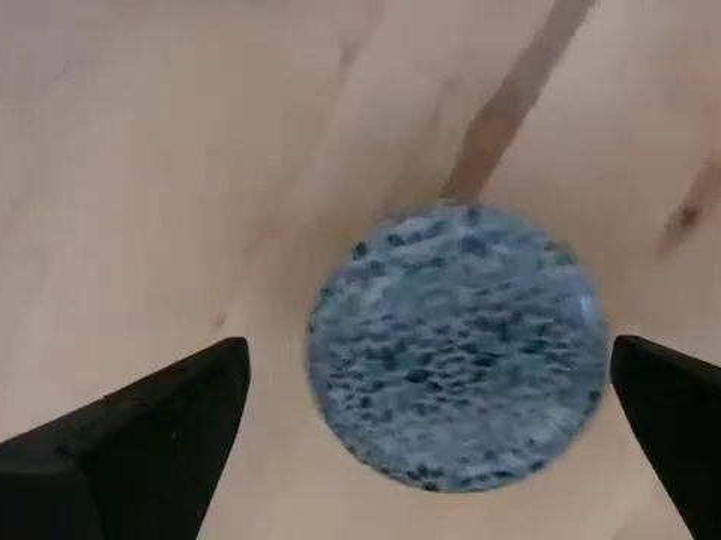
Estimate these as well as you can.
Is the small blue-speckled bowl small enough across to fit a 1.2 inches opening? -> No.
Camera distance of the small blue-speckled bowl? Round it. -> Somewhere near 4 inches.
